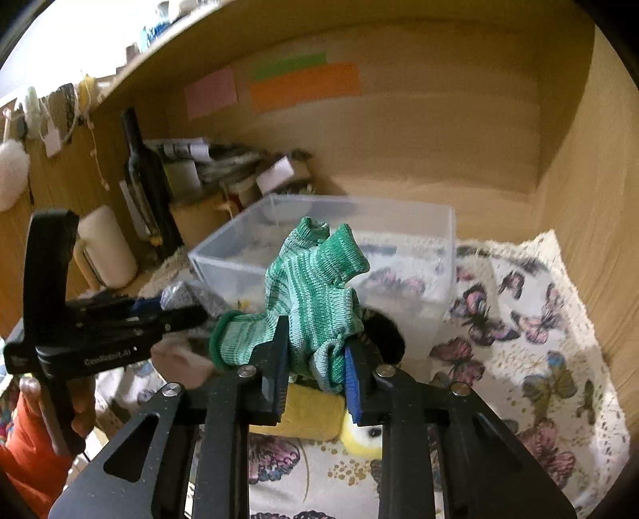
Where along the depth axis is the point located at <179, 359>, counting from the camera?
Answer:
roughly 16.6 centimetres
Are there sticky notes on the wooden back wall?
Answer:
Yes, there are
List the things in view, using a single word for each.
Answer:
gripper, bin, bottle, mug, cloth, notes, shelf, clamp
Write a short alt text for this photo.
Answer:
Gripper holding striped green knitwear over butterfly cloth
